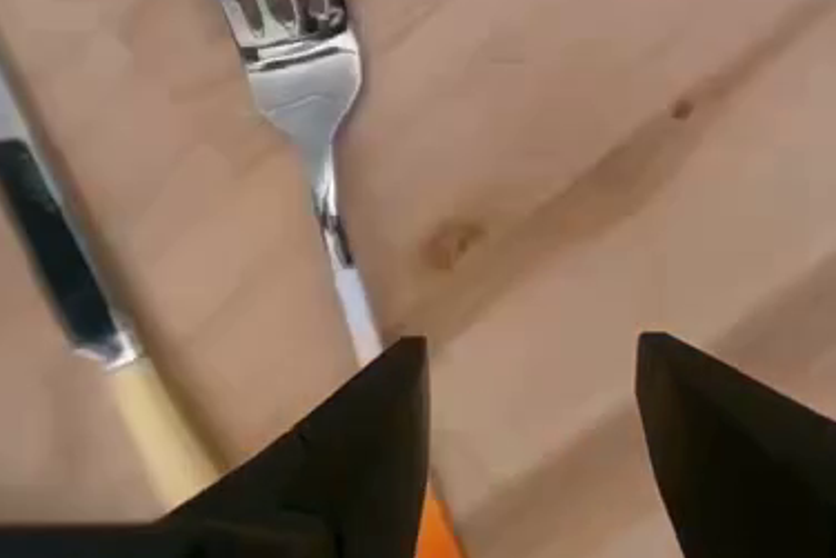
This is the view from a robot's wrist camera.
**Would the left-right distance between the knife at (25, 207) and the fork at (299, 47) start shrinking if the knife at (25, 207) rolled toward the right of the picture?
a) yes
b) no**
a)

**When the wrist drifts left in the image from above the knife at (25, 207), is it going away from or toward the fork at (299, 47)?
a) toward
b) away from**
b)

